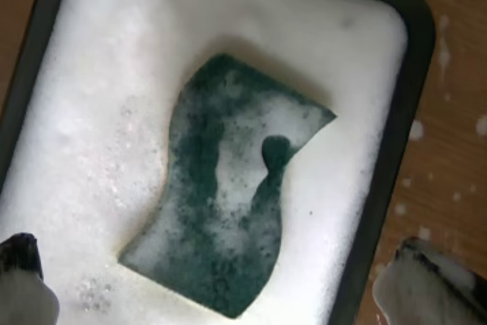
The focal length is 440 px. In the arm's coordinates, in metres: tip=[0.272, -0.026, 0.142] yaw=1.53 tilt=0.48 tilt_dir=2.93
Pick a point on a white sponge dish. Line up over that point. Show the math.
White sponge dish: at (30, 81)
Where the gripper would land: (195, 178)
Error right in the picture ≈ -0.080 m
Error up in the picture ≈ 0.046 m
Picture right, in the arm's axes = (cos(yaw), sin(yaw)) = (cos(1.53), sin(1.53)) = (0.041, 0.999)
Picture up, in the arm's axes = (-sin(yaw), cos(yaw)) = (-0.999, 0.041)
Move = error right · picture right + error up · picture up = -0.080 · (0.041, 0.999) + 0.046 · (-0.999, 0.041) = (-0.049, -0.078) m
Target = tip + move = (0.272, -0.026) + (-0.049, -0.078) = (0.223, -0.104) m
Distance to move = √((-0.049)² + (-0.078)²) = 0.092 m
Already lined up (within 0.02 m)? 0.092 ≥ 0.02, so no
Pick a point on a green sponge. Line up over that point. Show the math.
Green sponge: at (221, 185)
Where the gripper would land: (195, 178)
Error right in the picture ≈ 0.013 m
Error up in the picture ≈ -0.002 m
Picture right, in the arm's axes = (cos(yaw), sin(yaw)) = (cos(1.53), sin(1.53)) = (0.041, 0.999)
Picture up, in the arm's axes = (-sin(yaw), cos(yaw)) = (-0.999, 0.041)
Move = error right · picture right + error up · picture up = 0.013 · (0.041, 0.999) + (-0.002) · (-0.999, 0.041) = (0.003, 0.013) m
Target = tip + move = (0.272, -0.026) + (0.003, 0.013) = (0.275, -0.013) m
Distance to move = √(0.003² + 0.013²) = 0.013 m
Already lined up (within 0.02 m)? 0.013 < 0.02, so yes
